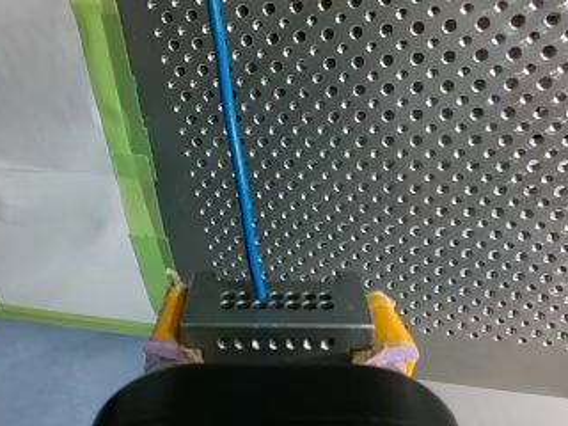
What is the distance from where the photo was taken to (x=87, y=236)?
55.9cm

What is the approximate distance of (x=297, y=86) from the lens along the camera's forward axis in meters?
0.401

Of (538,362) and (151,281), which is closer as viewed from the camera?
(538,362)

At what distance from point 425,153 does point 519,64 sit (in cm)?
8.5

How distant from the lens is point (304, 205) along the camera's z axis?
1.500ft

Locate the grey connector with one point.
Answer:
(274, 311)

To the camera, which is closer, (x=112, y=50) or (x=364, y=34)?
(x=364, y=34)

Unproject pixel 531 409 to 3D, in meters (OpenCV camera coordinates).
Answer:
(0.236, 0.187, 0.513)

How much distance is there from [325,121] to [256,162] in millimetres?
72

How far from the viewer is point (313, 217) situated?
18.21 inches

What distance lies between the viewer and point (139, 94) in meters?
0.444

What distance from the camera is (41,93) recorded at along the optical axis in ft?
1.577

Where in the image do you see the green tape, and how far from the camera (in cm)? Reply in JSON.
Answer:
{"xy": [125, 151], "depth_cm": 48.0}

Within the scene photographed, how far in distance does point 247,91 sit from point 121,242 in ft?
0.750

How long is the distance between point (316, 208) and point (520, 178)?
159 millimetres

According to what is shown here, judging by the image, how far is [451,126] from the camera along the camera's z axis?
38.7 centimetres

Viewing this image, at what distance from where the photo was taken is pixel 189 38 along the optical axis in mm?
405

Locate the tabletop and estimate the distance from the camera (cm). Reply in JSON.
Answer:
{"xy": [441, 160], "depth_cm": 40.4}

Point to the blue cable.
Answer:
[235,134]

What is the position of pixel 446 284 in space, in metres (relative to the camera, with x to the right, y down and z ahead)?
(0.139, 0.062, 0.462)

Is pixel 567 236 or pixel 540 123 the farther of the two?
pixel 567 236
